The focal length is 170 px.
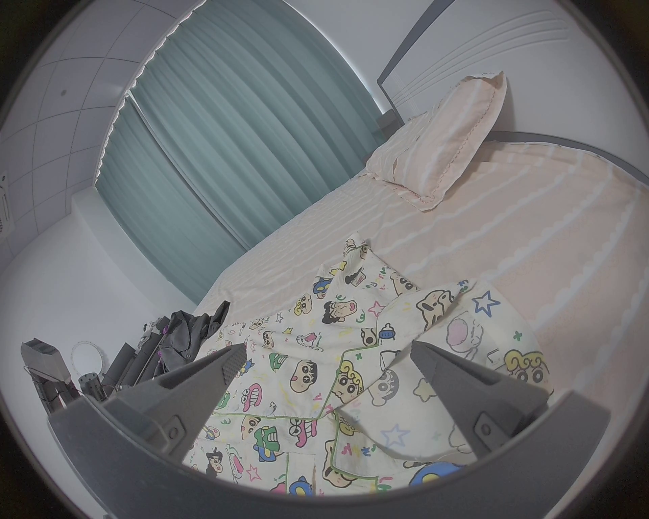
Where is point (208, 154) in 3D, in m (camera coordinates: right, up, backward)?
(-1.060, 0.955, -1.262)

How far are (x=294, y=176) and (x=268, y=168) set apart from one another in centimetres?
23.8

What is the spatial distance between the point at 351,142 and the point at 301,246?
1.176m

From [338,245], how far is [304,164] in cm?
118.9

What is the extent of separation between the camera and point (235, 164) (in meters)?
1.332

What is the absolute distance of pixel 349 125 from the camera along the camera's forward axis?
120.9 cm

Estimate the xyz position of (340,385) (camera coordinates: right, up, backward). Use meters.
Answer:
(0.018, -0.142, -0.170)

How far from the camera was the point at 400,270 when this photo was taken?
258 millimetres

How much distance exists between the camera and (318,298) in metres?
0.316

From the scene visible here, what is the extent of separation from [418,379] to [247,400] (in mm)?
256

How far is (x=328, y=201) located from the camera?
958mm

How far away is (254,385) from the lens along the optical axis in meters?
0.241

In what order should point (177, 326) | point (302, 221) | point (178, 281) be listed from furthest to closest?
point (178, 281) > point (302, 221) > point (177, 326)

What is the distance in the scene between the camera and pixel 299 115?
1.136 m

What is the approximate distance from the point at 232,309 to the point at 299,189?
3.893 ft

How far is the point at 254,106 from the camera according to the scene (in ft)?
3.520

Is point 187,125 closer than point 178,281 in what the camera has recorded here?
Yes

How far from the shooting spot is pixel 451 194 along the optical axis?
1.026 ft

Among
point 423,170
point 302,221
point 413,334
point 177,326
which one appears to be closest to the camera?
point 413,334

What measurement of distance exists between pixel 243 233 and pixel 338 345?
1.755 meters

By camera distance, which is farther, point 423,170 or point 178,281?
point 178,281

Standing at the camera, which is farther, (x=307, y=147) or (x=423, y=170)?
(x=307, y=147)

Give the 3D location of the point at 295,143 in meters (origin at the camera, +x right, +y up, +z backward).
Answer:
(-0.233, 0.946, -1.255)
